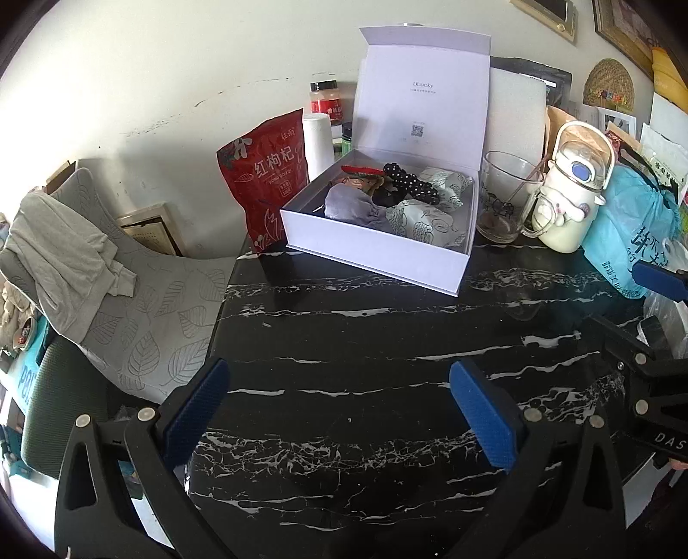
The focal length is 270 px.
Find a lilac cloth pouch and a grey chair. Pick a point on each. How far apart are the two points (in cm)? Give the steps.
Lilac cloth pouch: at (350, 206), depth ≈ 28.6 cm
Grey chair: at (142, 293), depth ≈ 64.3 cm
Difference across the image ≈ 63.0 cm
Depth difference = 64.3 - 28.6 = 35.7 cm
Total distance = sqrt(difference across the image^2 + depth difference^2) = sqrt(63.0^2 + 35.7^2) = 72.4 cm
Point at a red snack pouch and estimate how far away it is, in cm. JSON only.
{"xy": [264, 181], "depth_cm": 29.8}
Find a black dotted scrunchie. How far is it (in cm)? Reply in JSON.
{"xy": [409, 178], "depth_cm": 34.6}
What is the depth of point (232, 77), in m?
0.464
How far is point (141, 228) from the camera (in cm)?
74.4
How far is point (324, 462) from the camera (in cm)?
17.3
